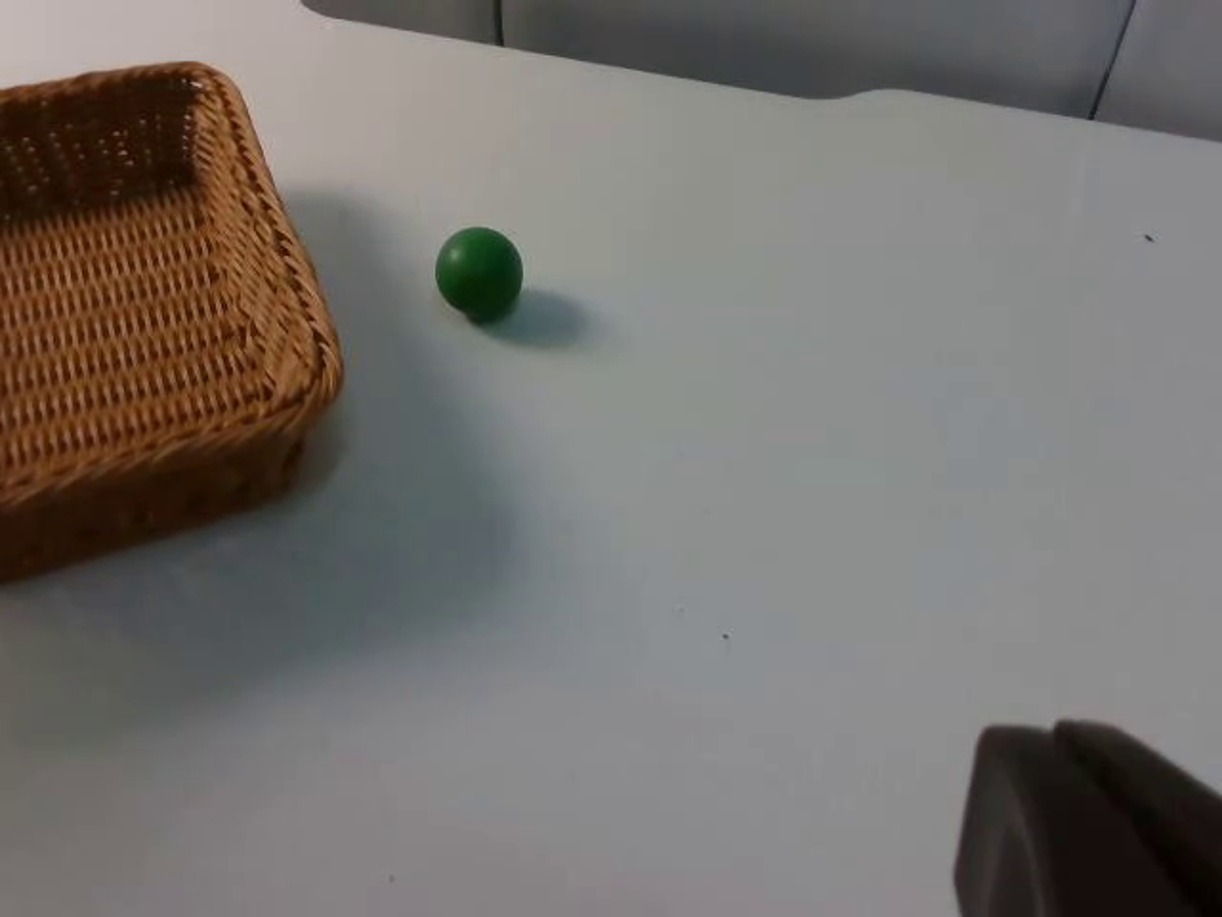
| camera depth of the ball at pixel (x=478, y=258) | 56.2cm |
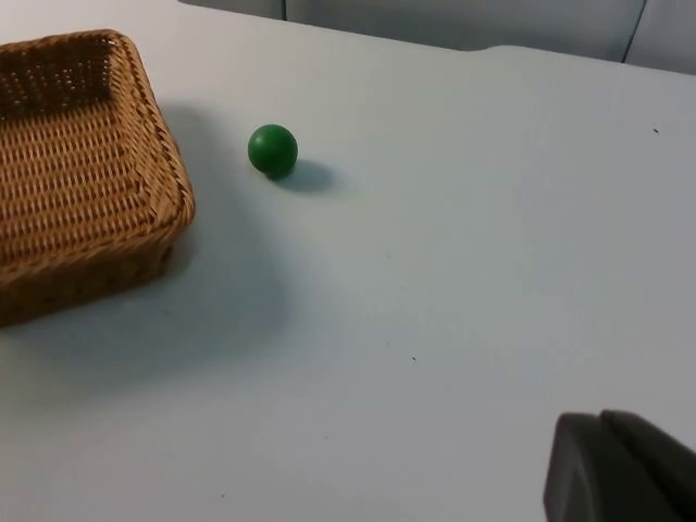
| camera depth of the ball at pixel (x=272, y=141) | 56.1cm |
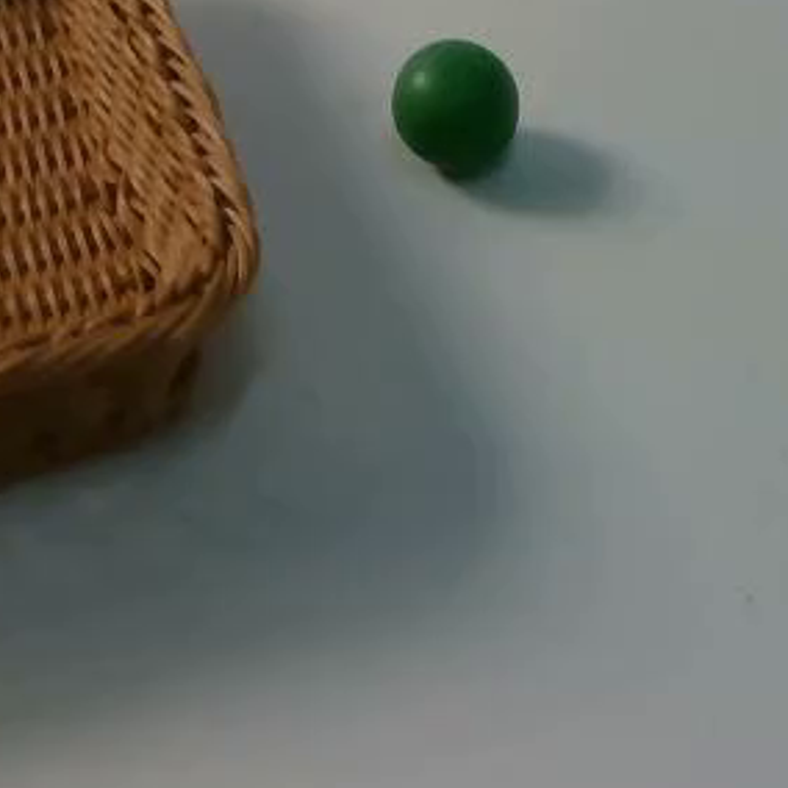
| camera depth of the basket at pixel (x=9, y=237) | 54.8cm |
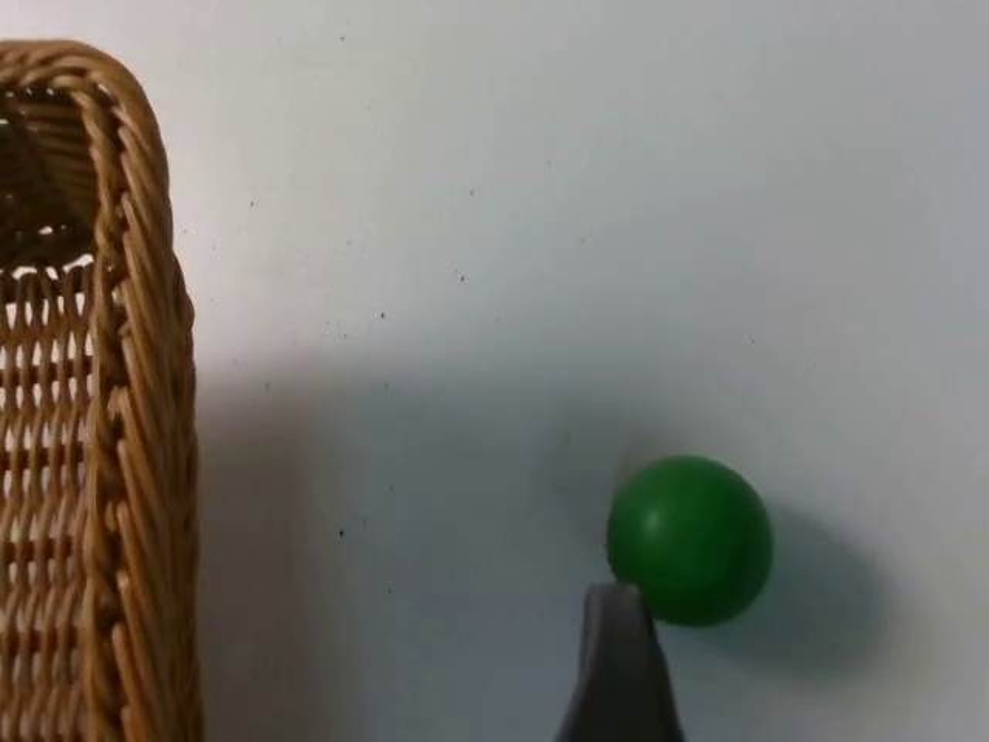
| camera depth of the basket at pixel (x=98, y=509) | 20.3cm |
